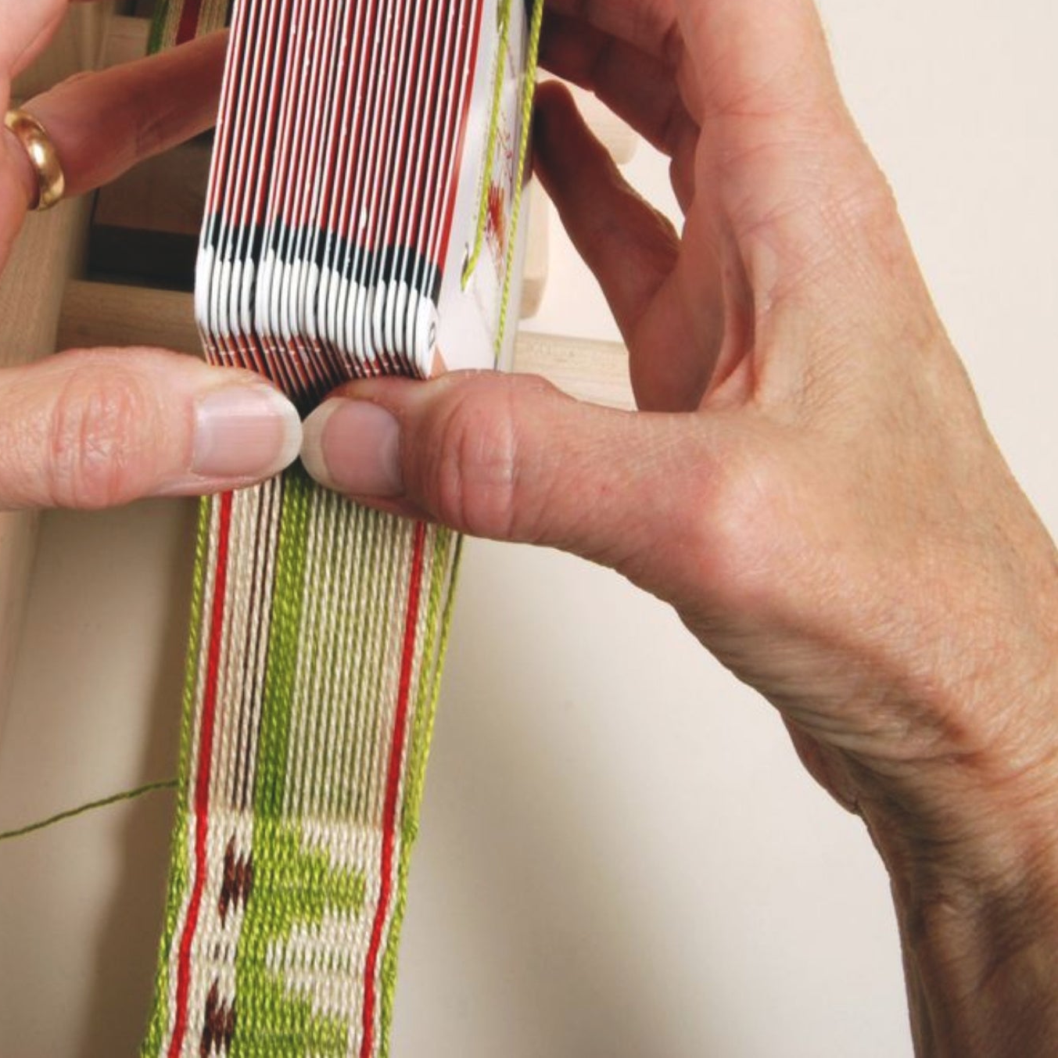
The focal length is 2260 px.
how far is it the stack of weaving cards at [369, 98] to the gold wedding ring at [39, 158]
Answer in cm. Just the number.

8

